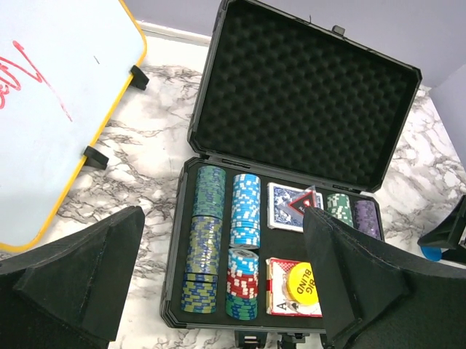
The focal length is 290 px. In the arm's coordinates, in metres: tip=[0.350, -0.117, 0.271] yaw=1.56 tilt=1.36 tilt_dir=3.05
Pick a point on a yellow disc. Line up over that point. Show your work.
Yellow disc: pixel (301, 285)
Spot straight below the gripper: (155, 277)
Gap right in the picture ≈ 0.164 m
Gap up in the picture ≈ -0.009 m
Picture right, in the arm's axes = (cos(yaw), sin(yaw)) = (cos(1.56), sin(1.56)) = (0.011, 1.000)
Picture up, in the arm's axes = (-sin(yaw), cos(yaw)) = (-1.000, 0.011)
Move = gap right * picture right + gap up * picture up = 0.164 * (0.011, 1.000) + (-0.009) * (-1.000, 0.011) = (0.011, 0.164) m
New position = tip + move = (0.350, -0.117) + (0.011, 0.164) = (0.361, 0.047) m
Distance to move = sqrt(0.011^2 + 0.164^2) = 0.164 m
Lined up already (within 0.02 m)? 0.164 >= 0.02, so no
